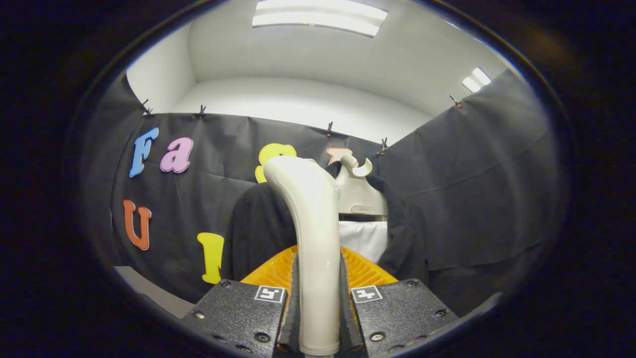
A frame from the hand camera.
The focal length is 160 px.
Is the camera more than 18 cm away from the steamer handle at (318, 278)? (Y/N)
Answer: N
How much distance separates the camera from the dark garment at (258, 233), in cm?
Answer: The depth is 20.3 cm.
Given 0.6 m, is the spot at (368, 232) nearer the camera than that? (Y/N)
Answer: Y
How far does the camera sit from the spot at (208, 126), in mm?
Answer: Roughly 661 mm.
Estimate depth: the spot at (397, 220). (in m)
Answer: 0.266 m.
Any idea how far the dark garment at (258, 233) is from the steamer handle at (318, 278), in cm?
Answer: I'd say 14.7 cm.
